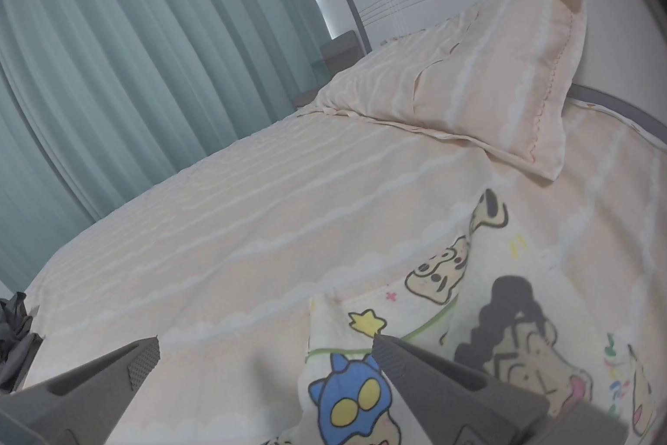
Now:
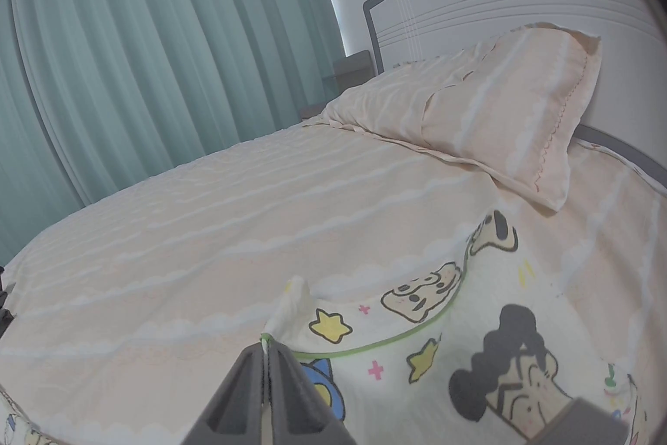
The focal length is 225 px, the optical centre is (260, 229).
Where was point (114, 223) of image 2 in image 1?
[126, 237]
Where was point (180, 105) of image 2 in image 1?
[174, 111]
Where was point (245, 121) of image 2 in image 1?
[240, 117]
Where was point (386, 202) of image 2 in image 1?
[384, 188]
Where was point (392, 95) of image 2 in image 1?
[381, 76]
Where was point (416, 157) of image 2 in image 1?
[411, 138]
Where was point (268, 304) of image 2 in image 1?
[279, 299]
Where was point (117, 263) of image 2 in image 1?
[135, 276]
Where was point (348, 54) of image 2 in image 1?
[333, 36]
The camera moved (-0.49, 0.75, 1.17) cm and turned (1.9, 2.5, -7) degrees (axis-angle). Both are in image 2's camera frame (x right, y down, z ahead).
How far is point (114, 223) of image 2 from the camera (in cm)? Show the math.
In image 1: (126, 237)
Lens distortion: too large to triangulate
Depth ≈ 47.2 cm
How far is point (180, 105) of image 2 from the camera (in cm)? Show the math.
In image 1: (174, 111)
Lens distortion: too large to triangulate
Depth ≈ 105.8 cm
